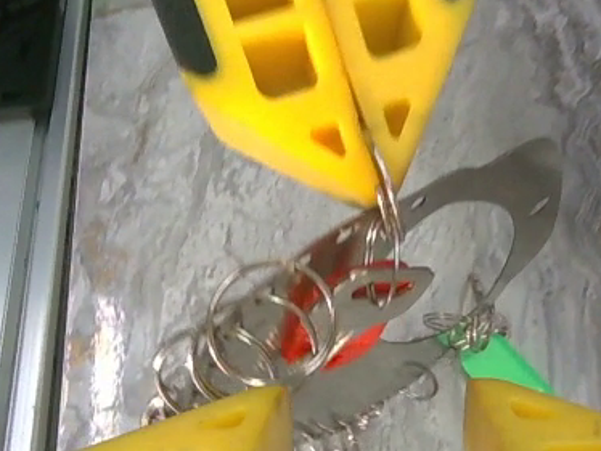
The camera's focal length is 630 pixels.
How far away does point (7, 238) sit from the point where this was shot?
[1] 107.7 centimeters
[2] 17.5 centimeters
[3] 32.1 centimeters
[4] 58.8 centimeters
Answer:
3
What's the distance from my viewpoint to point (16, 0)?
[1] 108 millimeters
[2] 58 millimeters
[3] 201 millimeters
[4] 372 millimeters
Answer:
4
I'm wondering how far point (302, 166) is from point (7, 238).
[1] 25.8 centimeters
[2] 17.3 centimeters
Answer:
1
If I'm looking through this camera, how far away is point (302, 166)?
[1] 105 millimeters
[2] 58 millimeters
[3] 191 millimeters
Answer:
1
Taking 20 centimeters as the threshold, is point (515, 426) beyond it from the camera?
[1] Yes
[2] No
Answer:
2
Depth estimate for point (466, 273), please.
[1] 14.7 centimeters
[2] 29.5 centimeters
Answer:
2
